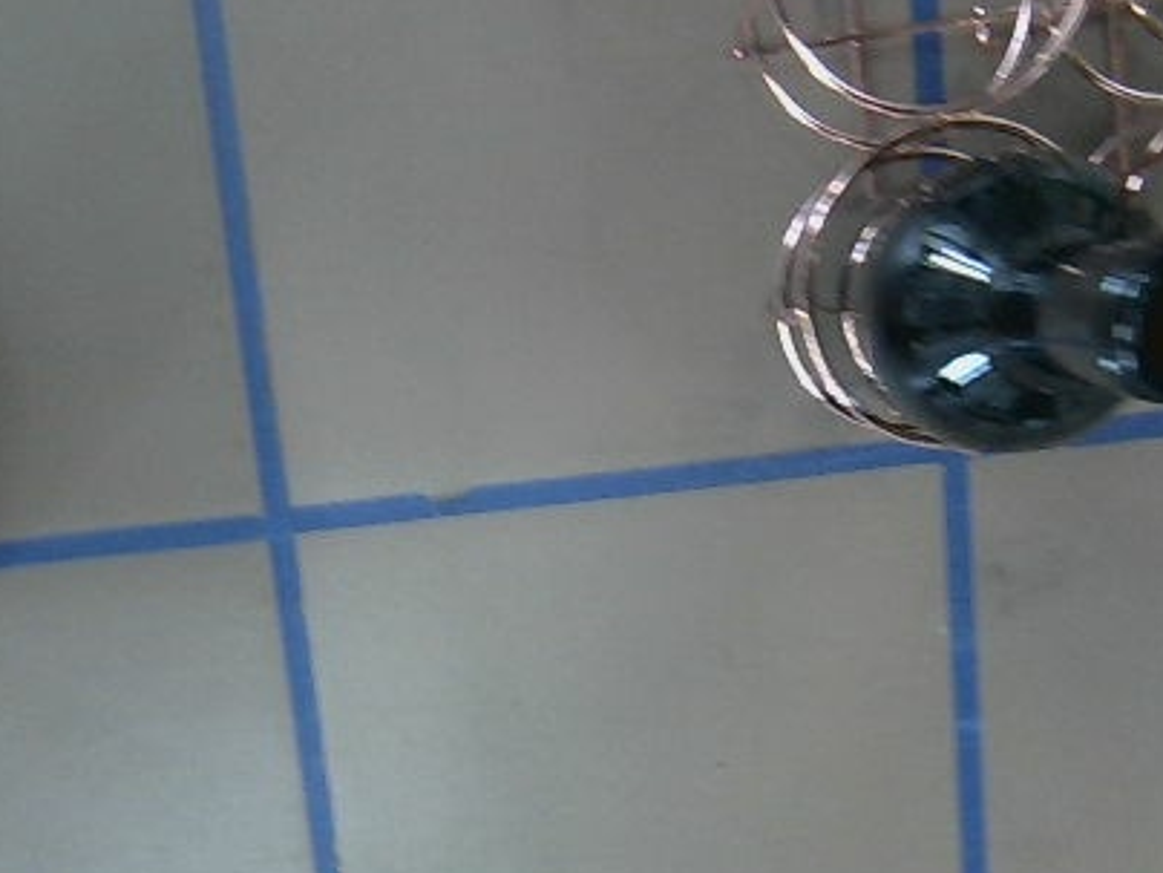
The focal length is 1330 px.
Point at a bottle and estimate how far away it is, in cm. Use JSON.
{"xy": [1032, 303], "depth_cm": 27.4}
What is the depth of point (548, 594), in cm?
48.4
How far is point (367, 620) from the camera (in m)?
0.486
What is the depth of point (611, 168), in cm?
45.7
